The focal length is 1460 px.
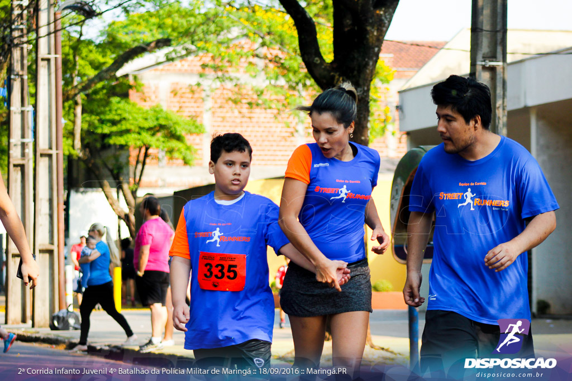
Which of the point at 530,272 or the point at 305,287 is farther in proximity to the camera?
the point at 530,272

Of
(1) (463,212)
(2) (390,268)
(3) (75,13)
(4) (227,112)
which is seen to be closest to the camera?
(1) (463,212)

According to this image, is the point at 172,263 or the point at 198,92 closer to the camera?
the point at 172,263

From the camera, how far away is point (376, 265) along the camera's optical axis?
3302 centimetres

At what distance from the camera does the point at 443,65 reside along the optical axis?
2918 cm

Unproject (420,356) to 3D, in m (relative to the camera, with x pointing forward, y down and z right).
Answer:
(7.22, 0.82, 0.67)

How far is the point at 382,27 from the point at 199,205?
7.45 meters

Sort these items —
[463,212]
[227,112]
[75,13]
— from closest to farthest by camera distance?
[463,212] < [75,13] < [227,112]

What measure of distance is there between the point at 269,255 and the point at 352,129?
24.2 metres

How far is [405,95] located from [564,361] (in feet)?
68.0

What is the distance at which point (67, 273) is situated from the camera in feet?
86.1

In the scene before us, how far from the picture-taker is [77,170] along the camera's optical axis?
6402cm

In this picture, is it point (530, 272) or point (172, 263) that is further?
point (530, 272)

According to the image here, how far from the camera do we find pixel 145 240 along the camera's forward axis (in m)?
16.8

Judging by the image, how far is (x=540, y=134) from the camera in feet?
78.0

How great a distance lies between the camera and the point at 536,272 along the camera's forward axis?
23.8 m

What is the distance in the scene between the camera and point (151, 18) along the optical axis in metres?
39.5

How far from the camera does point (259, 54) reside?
39883mm

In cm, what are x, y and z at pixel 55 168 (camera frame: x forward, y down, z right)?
(2466, -38, -391)

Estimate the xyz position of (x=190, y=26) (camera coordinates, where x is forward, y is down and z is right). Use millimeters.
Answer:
(36544, -4119, -2389)

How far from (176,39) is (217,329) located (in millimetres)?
31244

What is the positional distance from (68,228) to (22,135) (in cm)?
2354

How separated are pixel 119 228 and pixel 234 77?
355 inches
